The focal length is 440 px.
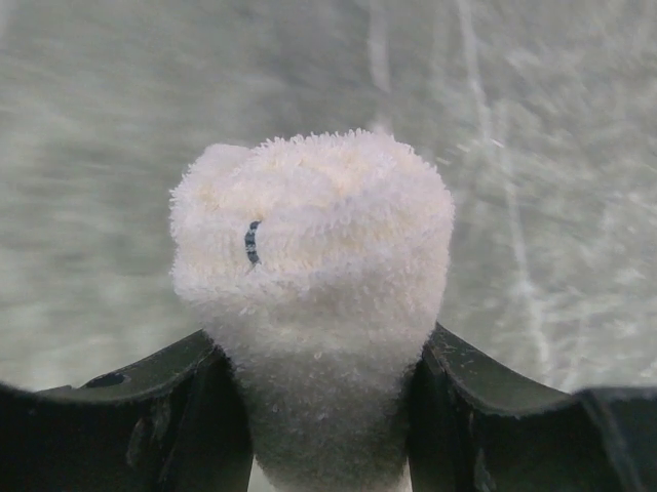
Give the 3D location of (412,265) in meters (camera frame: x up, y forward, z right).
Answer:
(-0.004, 0.092, 0.018)

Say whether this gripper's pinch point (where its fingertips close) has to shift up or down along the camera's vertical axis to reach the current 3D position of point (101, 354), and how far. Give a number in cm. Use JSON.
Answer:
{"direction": "down", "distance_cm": 2.7}

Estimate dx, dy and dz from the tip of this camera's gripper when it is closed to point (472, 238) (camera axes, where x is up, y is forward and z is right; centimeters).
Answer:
(2.2, 7.8, 7.3)

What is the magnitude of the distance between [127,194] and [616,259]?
26.4 cm

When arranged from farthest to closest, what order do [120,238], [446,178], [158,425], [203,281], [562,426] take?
[446,178]
[120,238]
[203,281]
[158,425]
[562,426]

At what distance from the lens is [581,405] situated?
0.118 feet

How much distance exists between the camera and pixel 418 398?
0.10 metres

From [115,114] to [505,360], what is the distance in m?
0.23

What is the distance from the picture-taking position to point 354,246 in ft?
0.29

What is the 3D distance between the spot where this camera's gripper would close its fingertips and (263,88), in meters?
0.10

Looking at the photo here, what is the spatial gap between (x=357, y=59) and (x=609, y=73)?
0.15 meters

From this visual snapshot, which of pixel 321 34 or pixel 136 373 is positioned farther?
pixel 321 34

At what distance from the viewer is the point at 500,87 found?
0.22m

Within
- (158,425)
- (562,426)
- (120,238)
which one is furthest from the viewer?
(120,238)

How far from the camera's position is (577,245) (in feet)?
0.80

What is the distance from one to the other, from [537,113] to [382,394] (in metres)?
0.19

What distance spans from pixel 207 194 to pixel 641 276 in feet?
0.90

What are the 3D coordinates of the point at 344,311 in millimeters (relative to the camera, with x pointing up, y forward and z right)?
(-13, 91, 3)

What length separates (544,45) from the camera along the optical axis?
0.739 feet

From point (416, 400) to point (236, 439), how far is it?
0.140ft

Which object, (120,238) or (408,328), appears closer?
(408,328)

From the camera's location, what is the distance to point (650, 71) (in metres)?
0.24

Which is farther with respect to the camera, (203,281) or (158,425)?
(203,281)

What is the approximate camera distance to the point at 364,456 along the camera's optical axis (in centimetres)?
11.6

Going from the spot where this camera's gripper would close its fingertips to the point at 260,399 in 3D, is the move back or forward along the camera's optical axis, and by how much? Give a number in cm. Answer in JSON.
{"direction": "back", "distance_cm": 4.3}

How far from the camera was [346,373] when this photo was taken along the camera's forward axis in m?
0.10

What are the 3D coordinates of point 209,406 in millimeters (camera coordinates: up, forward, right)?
(-30, 84, -22)
